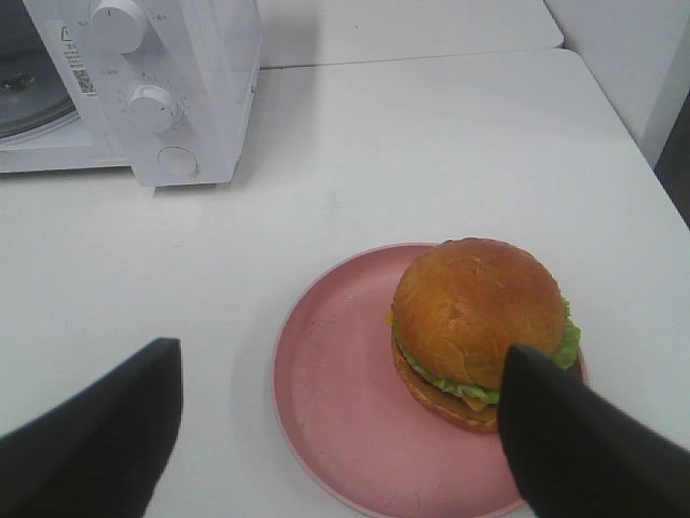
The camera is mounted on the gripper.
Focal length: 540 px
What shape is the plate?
Round
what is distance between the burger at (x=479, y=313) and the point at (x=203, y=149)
about 12.3 inches
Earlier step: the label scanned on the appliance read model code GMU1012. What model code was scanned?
GMU1012
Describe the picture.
A burger sits on a pink plate on a white surface, with a white microwave behind it and two dark gripper fingers in the foreground.
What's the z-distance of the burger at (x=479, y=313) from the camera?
about 12.1 inches
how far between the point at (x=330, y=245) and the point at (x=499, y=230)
about 6.0 inches
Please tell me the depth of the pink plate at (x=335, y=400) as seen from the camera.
about 14.7 inches
